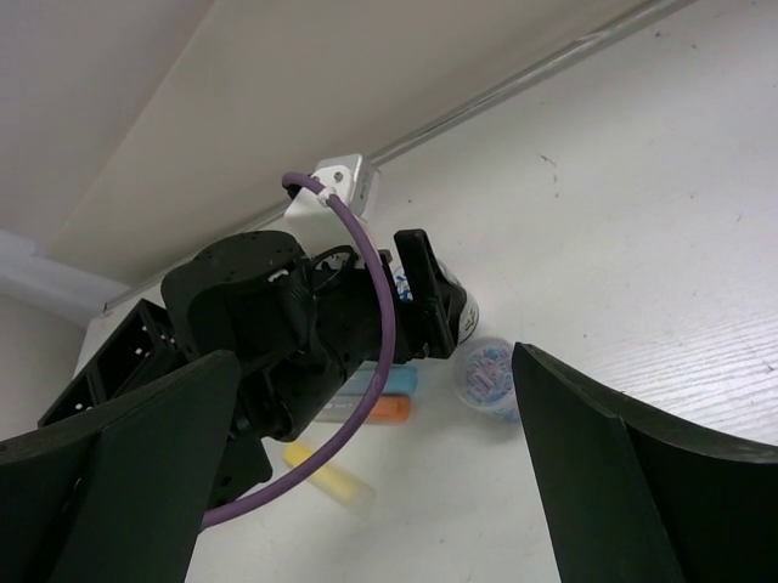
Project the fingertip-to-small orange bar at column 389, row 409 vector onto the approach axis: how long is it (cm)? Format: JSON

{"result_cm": 12.3}

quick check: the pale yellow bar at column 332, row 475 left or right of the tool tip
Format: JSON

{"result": "left"}

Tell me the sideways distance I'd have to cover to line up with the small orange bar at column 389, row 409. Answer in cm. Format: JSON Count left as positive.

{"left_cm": -0.4}

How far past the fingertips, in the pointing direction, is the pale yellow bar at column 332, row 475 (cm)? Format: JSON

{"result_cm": 8.2}

